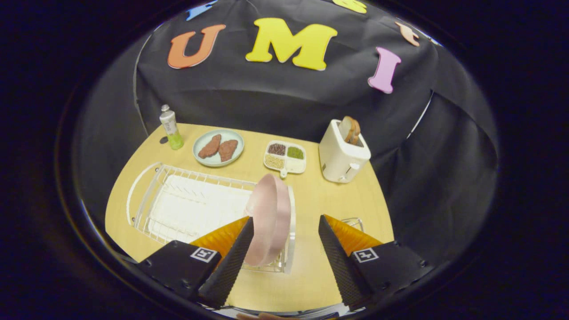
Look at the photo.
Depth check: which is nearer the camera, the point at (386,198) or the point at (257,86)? point at (257,86)
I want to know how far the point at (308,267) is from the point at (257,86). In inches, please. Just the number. 30.7
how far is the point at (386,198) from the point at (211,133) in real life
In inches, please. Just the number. 44.1
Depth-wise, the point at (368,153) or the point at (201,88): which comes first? point at (368,153)
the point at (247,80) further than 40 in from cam No.
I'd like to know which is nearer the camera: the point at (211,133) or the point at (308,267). point at (308,267)
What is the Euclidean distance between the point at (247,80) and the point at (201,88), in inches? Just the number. 9.8
